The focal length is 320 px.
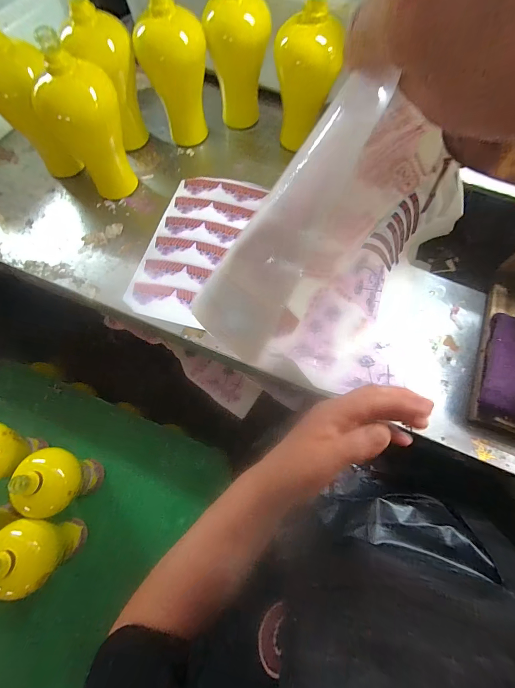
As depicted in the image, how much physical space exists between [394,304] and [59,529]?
0.689 metres

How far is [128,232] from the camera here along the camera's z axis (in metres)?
0.543

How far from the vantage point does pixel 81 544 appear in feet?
2.141

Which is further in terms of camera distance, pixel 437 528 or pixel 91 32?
pixel 91 32

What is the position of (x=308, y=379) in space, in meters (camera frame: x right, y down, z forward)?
(0.066, 0.045, 0.411)

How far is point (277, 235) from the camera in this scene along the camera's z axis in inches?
8.26

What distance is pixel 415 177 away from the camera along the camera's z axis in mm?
332

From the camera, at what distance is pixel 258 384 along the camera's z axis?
2.062 ft

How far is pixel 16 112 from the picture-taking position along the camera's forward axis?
0.482 meters

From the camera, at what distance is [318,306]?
40.6 centimetres

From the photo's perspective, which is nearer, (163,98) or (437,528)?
(437,528)

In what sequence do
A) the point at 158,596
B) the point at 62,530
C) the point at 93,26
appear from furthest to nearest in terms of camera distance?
the point at 62,530, the point at 93,26, the point at 158,596

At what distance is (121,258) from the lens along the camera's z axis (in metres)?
0.521

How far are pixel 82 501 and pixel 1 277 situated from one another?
0.565m

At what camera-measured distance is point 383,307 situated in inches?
18.56

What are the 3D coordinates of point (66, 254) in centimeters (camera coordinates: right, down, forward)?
(-31.7, -14.7, 53.3)

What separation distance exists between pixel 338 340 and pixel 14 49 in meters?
0.590

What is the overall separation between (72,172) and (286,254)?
577 mm

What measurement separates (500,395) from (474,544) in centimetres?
16.5

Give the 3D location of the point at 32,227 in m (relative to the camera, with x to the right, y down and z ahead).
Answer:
(-0.389, -0.200, 0.555)

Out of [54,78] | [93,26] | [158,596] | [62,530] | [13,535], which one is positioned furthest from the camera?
[62,530]

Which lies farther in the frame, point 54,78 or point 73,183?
point 73,183

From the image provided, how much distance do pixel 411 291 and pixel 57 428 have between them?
80.6 cm
